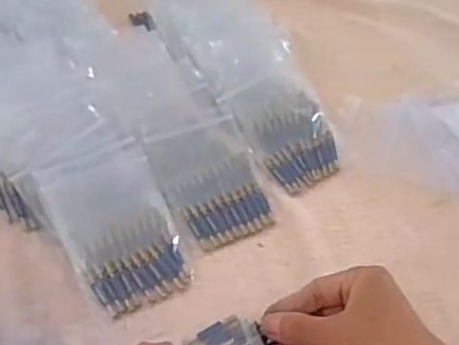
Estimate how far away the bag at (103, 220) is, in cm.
46.0
